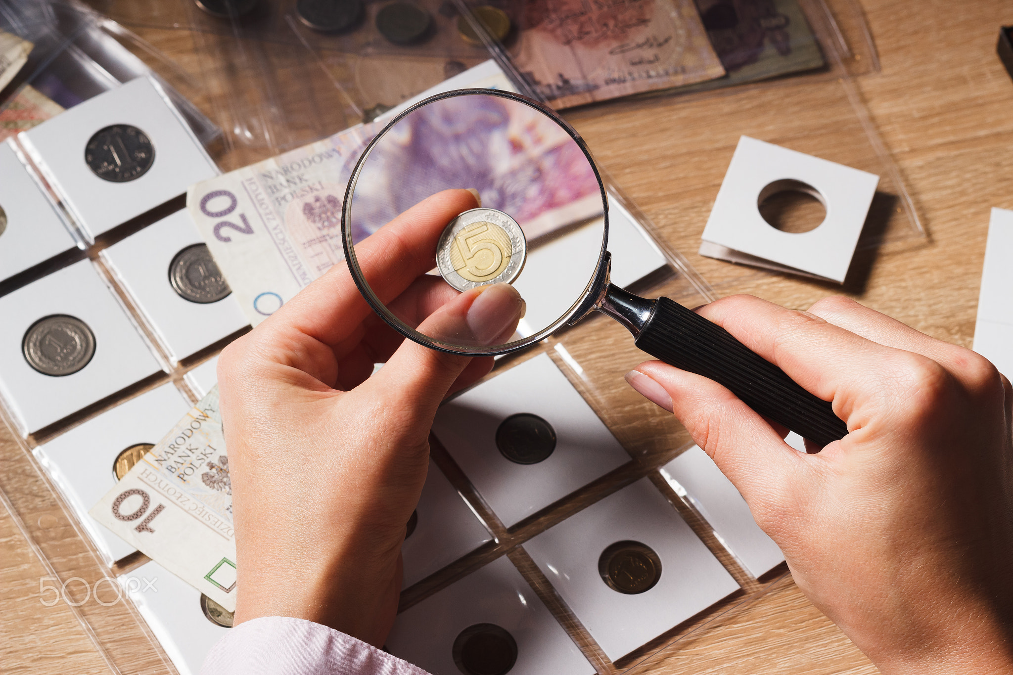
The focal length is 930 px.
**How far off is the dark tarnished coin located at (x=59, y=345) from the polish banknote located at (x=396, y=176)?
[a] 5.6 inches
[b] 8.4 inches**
a

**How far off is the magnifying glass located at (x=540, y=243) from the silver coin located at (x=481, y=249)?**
0.7 inches

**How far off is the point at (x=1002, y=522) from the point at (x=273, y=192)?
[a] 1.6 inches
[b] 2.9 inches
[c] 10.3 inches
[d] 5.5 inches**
c

